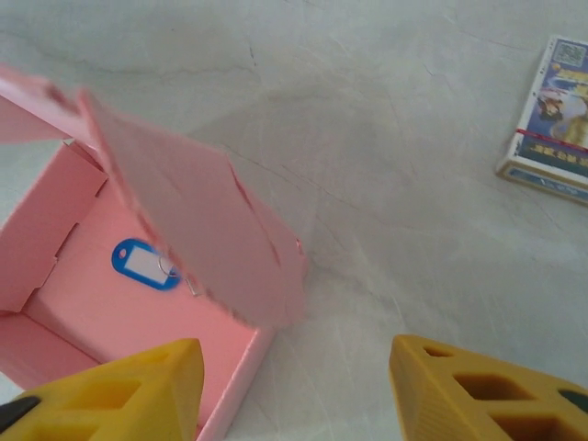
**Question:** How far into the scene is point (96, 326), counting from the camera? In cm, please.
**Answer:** approx. 21.2 centimeters

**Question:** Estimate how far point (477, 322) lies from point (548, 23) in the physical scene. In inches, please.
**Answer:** approx. 7.9 inches

